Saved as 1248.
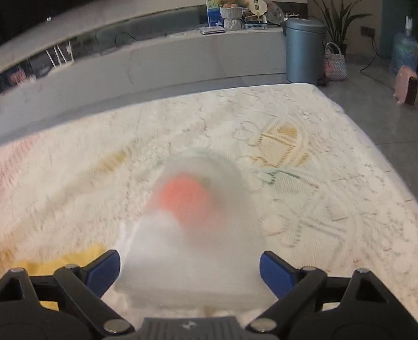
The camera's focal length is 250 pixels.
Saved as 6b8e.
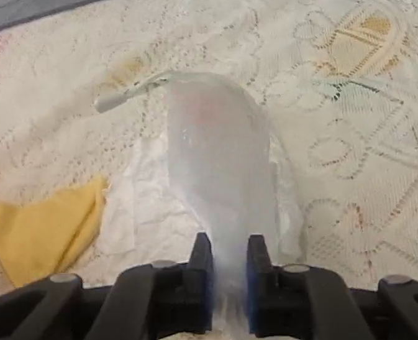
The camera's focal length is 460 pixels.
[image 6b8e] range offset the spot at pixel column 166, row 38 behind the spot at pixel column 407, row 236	0.6 ft.
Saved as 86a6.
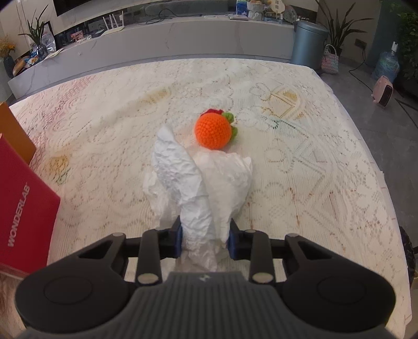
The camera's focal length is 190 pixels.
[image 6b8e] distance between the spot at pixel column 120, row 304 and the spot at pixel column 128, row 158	0.9 ft.
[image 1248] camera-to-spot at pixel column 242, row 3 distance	4.5 ft.
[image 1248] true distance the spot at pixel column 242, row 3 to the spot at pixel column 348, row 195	5.3 ft.
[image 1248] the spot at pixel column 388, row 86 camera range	4.6 ft.
